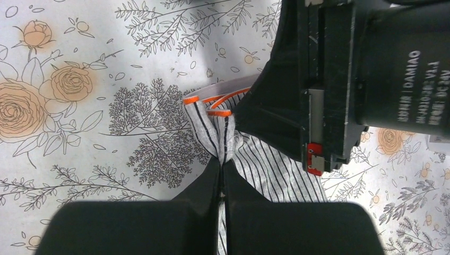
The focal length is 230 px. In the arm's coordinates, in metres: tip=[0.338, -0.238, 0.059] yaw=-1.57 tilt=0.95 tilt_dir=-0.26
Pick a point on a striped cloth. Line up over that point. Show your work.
Striped cloth: at (272, 172)
Spot straight below the gripper: (203, 153)
Error right in the picture ~ 0.063 m
Error up in the picture ~ -0.019 m
Picture right, in the arm's axes = (cos(yaw), sin(yaw)) = (cos(-1.57), sin(-1.57)) = (0.001, -1.000)
Picture up, in the arm's axes = (-sin(yaw), cos(yaw)) = (1.000, 0.001)
Move = error right * picture right + error up * picture up = 0.063 * (0.001, -1.000) + (-0.019) * (1.000, 0.001) = (-0.019, -0.063) m
Target = tip + move = (0.338, -0.238) + (-0.019, -0.063) = (0.319, -0.301) m
Distance to move = sqrt((-0.019)**2 + (-0.063)**2) = 0.066 m
Lined up before moving (within 0.02 m)? 0.066 >= 0.02, so no
